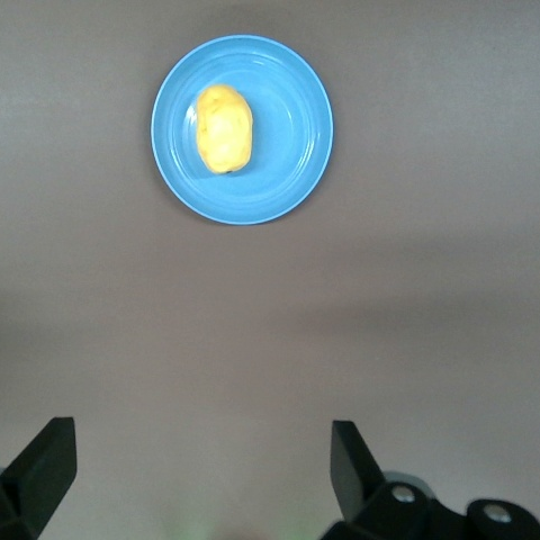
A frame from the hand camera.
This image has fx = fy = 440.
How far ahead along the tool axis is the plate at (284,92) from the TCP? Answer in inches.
13.6 in
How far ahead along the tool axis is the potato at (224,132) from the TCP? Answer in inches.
12.1 in
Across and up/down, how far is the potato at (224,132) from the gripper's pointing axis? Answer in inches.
right: 0.1 in, up: 6.7 in
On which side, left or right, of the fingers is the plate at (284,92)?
right
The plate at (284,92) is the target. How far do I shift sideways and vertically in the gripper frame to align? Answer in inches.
right: 2.7 in, up: 8.7 in
